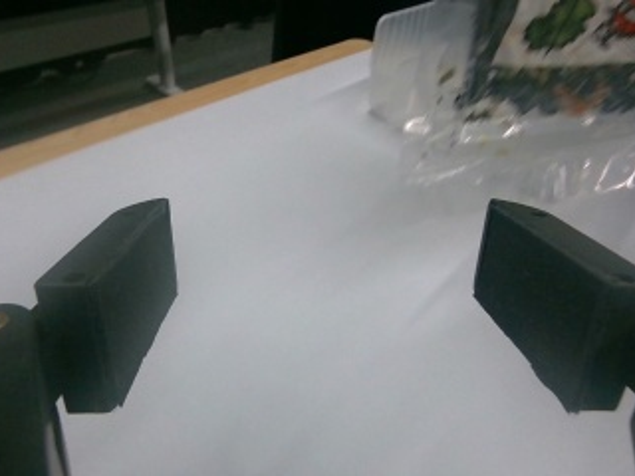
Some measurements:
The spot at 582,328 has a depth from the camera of 3.0 inches.
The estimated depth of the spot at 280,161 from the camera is 15.3 inches.
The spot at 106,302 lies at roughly 2.8 inches from the camera.
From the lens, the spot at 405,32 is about 17.3 inches away.
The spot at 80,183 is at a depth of 13.3 inches.
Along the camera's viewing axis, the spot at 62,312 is 2.7 inches out.
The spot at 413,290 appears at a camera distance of 11.4 inches.
